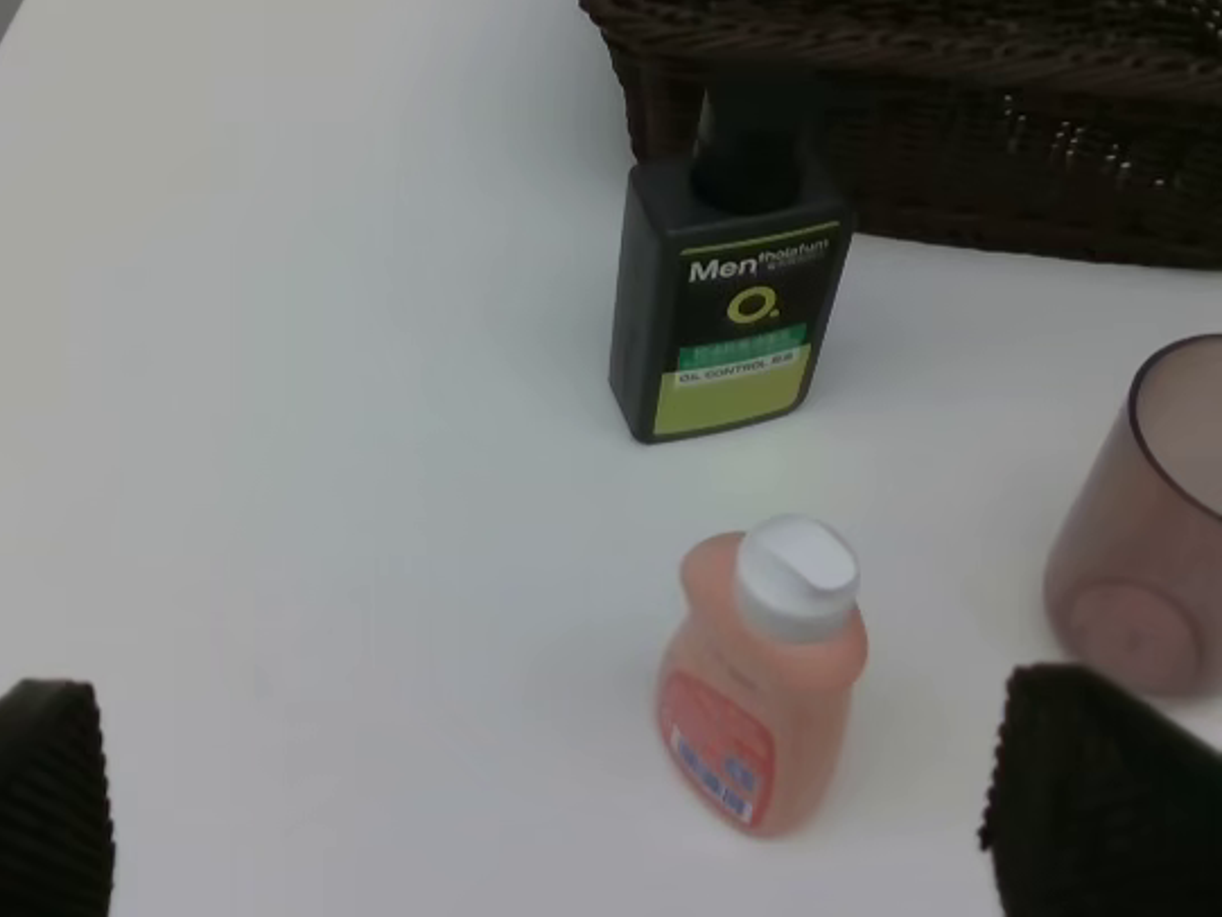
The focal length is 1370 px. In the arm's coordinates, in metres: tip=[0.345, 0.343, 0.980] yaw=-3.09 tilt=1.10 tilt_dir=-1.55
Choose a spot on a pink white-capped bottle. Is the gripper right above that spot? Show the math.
Pink white-capped bottle: pixel (764, 687)
Where the gripper would land: below the picture
Offset right in the picture ≈ 0.082 m
Offset up in the picture ≈ 0.124 m
Picture right, in the arm's axes = (cos(yaw), sin(yaw)) = (cos(-3.09), sin(-3.09)) = (-0.999, -0.052)
Picture up, in the arm's axes = (-sin(yaw), cos(yaw)) = (0.052, -0.999)
Move = offset right * picture right + offset up * picture up = 0.082 * (-0.999, -0.052) + 0.124 * (0.052, -0.999) = (-0.075, -0.128) m
Goal = tip + move = (0.345, 0.343) + (-0.075, -0.128) = (0.270, 0.215) m
Distance to move = sqrt((-0.075)^2 + (-0.128)^2) = 0.148 m
Lined up (within 0.02 m)? 0.148 >= 0.02, so no
